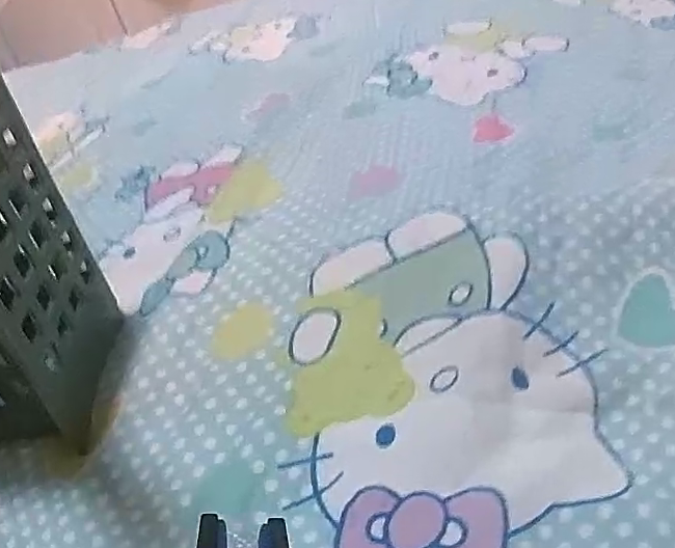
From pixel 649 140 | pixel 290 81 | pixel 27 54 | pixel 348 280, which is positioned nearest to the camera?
pixel 348 280

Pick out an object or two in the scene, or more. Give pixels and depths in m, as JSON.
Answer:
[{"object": "blue cartoon-print cloth", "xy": [559, 219], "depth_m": 0.207}]

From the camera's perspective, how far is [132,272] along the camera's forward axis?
0.249m

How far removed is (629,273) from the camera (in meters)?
0.184

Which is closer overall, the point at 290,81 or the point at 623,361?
the point at 623,361

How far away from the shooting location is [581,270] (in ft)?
0.616

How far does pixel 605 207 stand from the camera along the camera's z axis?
208 mm

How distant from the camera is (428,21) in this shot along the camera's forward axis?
40.2 centimetres

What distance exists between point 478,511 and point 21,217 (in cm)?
15.3

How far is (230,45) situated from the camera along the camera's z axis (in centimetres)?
45.8

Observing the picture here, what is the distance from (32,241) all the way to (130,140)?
19.2cm

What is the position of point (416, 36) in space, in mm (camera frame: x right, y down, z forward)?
(53, -149, 381)

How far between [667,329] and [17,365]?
18.6 centimetres

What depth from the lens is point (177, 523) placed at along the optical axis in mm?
152

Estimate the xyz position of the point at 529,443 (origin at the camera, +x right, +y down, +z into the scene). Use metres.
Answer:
(0.048, 0.040, 0.149)

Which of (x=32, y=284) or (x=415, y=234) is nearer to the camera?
(x=32, y=284)

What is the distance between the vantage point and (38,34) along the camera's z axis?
4.900 ft

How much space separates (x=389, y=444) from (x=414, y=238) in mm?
81
